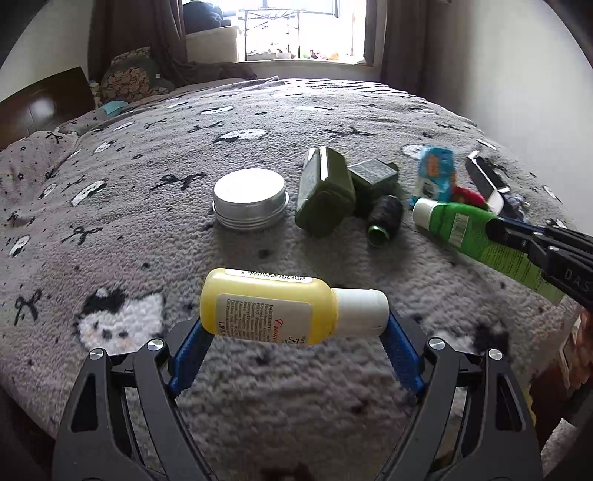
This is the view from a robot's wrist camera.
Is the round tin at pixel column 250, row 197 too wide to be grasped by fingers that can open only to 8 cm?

No

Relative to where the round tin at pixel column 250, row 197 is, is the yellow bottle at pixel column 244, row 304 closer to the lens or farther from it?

Closer

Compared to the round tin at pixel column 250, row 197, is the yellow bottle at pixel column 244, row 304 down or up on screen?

Down

